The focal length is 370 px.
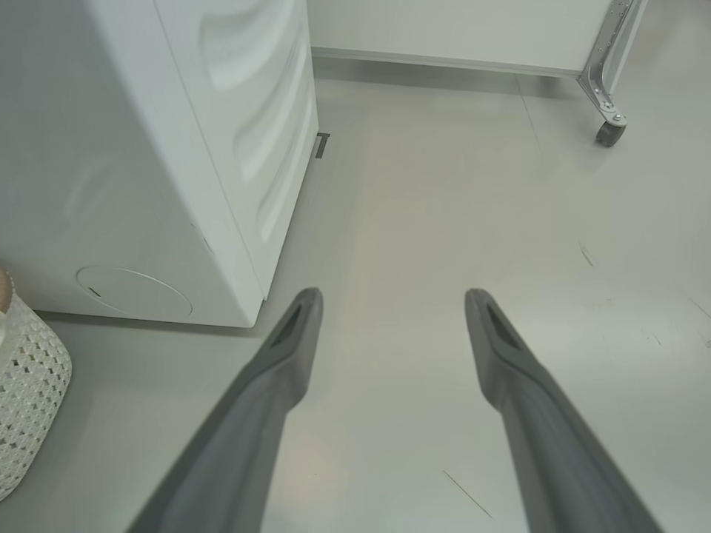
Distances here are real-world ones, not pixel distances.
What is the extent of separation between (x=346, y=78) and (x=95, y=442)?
0.797m

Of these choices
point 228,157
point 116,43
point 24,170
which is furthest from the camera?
point 228,157

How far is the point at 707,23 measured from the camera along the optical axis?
119.5cm

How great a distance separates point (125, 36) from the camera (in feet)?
0.620

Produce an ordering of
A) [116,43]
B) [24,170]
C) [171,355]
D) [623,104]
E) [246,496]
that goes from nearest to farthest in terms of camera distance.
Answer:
[246,496]
[116,43]
[24,170]
[171,355]
[623,104]

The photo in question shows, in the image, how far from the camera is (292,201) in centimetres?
53.8

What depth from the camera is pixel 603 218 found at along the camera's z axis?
1.875 feet

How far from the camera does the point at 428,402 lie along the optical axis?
39.9 centimetres

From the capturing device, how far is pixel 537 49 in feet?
2.416

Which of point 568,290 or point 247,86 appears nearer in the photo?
point 247,86

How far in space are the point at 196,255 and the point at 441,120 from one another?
0.600 m

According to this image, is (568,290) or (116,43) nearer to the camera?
(116,43)

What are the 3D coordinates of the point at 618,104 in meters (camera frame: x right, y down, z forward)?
(0.604, -0.373, 0.790)

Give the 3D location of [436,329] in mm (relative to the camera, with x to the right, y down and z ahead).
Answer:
(101, 78, 452)

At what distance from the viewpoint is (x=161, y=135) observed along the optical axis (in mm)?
229

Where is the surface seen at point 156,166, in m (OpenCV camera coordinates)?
(-0.127, -0.063, 0.238)

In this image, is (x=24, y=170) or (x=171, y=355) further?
(x=171, y=355)

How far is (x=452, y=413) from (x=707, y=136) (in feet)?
2.815

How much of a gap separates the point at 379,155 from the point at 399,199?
0.119 metres

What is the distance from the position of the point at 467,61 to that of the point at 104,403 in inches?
34.01

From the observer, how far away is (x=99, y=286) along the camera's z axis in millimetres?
370

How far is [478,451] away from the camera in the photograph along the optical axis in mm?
369

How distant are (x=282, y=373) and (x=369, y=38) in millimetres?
838
